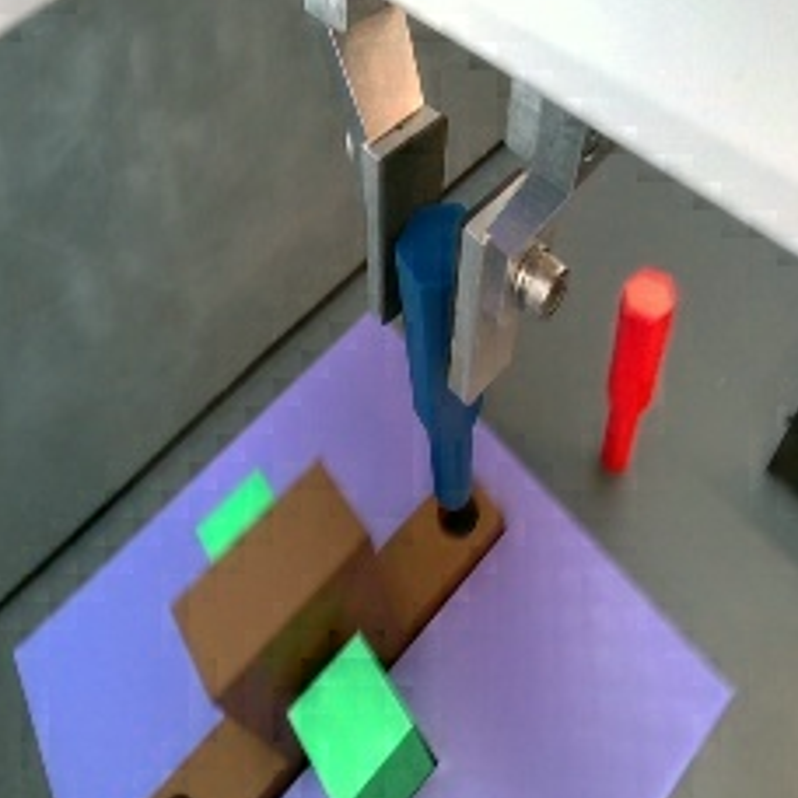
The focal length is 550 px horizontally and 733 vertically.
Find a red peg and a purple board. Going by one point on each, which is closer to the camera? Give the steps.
Red peg: pixel (652, 295), depth ≈ 24.0 cm
Purple board: pixel (558, 705), depth ≈ 21.8 cm
Comparison: 21.8 < 24.0
Closer to the camera: purple board
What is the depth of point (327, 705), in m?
0.18
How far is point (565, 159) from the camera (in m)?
0.10
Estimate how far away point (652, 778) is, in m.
0.20
